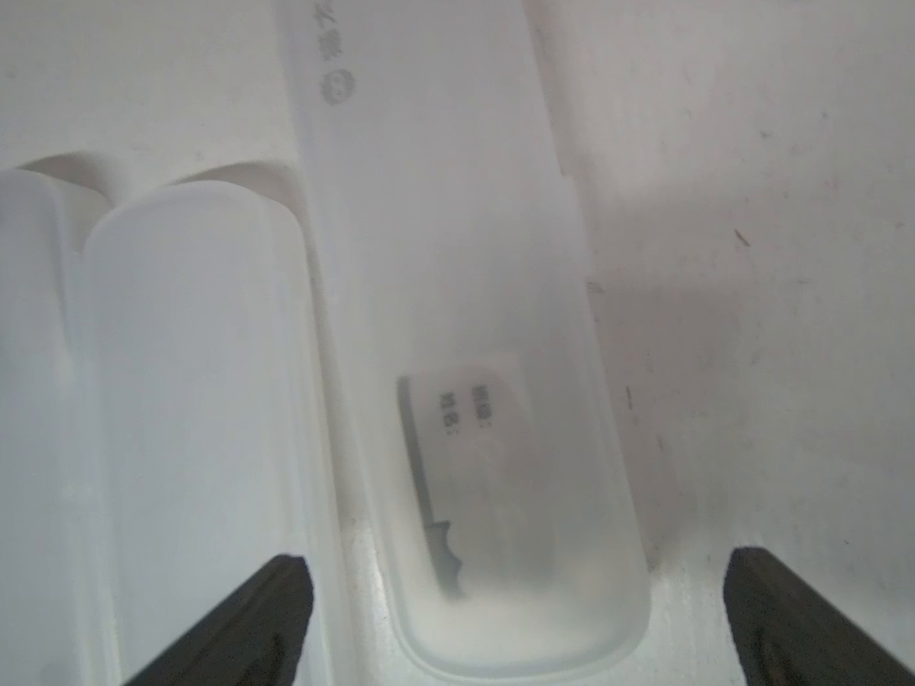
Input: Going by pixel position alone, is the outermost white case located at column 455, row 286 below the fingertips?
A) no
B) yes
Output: A
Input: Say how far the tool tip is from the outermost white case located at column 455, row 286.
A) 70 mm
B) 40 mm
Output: A
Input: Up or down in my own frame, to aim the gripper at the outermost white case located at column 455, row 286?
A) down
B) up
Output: B
